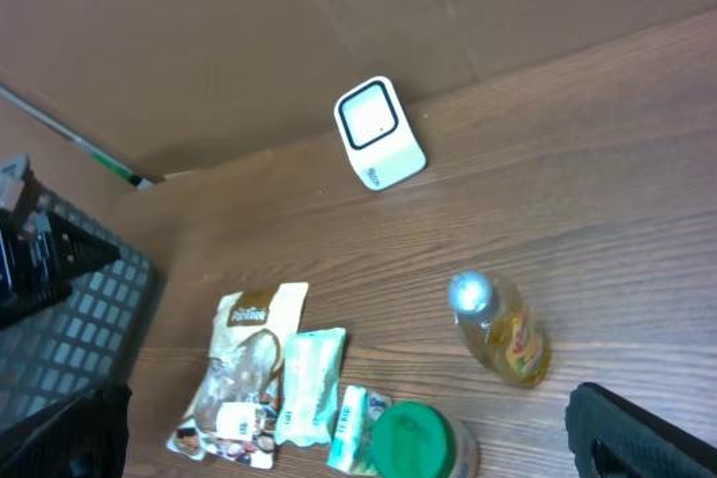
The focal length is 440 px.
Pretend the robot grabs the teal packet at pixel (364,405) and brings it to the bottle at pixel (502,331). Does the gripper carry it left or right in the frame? Right.
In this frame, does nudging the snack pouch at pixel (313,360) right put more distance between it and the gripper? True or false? False.
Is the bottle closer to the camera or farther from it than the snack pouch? Closer.
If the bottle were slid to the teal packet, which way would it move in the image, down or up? Down.
